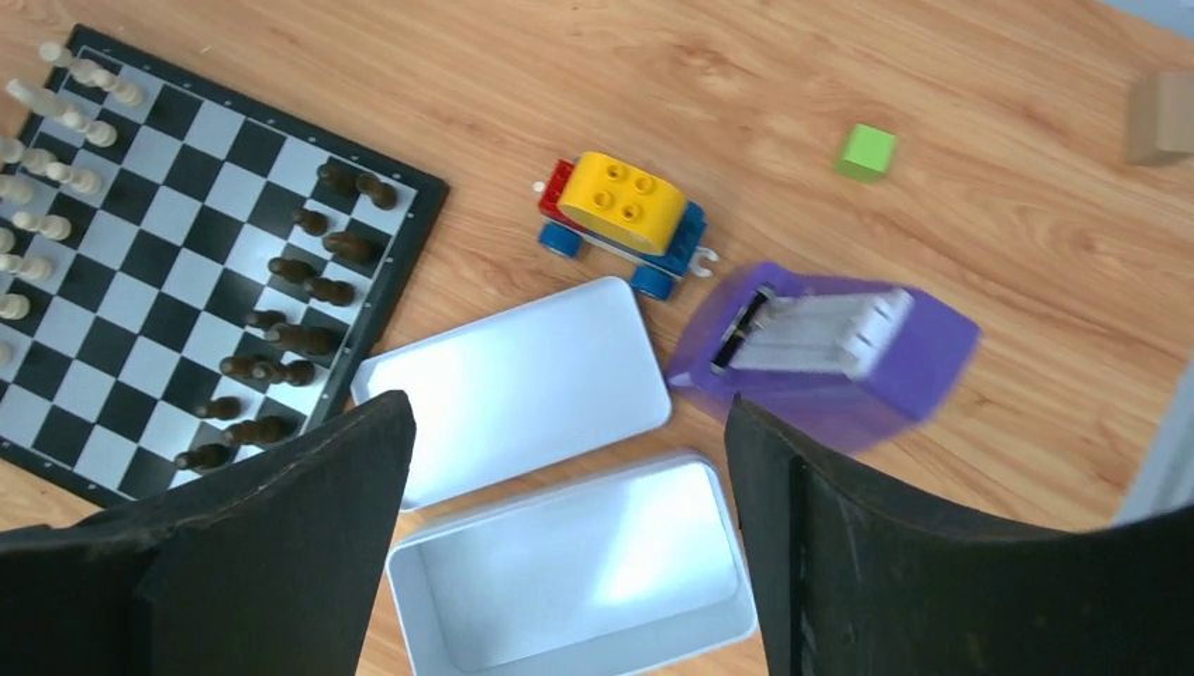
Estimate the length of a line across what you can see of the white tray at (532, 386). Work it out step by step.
Real size: about 10.0 cm
Opposite edges: (484, 320), (536, 467)
Apparent size = sqrt((536 - 484)^2 + (467 - 320)^2) = 156 px
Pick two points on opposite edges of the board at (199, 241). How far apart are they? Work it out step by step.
Real size: about 27.9 cm
Opposite edges: (89, 499), (260, 101)
Apparent size = sqrt((260 - 89)^2 + (499 - 101)^2) = 433 px
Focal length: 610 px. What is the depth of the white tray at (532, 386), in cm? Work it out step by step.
Distance = focal length * real size / apparent size = 610 * 10.0 / 156 = 39.1 cm
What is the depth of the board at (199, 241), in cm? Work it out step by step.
Distance = focal length * real size / apparent size = 610 * 27.9 / 433 = 39.3 cm
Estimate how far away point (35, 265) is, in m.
0.387
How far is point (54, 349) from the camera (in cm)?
39.0
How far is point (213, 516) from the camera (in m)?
0.074
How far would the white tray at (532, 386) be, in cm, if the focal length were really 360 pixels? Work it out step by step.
Distance = focal length * real size / apparent size = 360 * 10.0 / 156 = 23.1 cm
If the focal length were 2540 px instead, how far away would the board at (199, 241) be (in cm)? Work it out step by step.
Distance = focal length * real size / apparent size = 2540 * 27.9 / 433 = 163.7 cm
